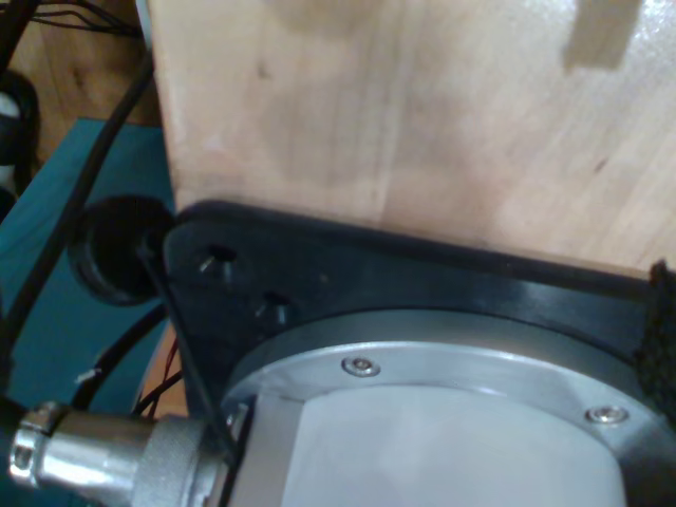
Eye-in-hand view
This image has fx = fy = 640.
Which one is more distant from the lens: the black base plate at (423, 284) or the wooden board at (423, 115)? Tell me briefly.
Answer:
Farther: the black base plate
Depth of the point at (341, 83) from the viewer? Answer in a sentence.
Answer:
The camera is 0.098 meters from the point at (341, 83).
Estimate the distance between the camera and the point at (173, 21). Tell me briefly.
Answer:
Depth: 0.095 meters.
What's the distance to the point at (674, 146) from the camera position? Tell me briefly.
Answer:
Estimated at 0.097 meters.
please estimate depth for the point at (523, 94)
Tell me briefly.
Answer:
Around 0.094 meters.
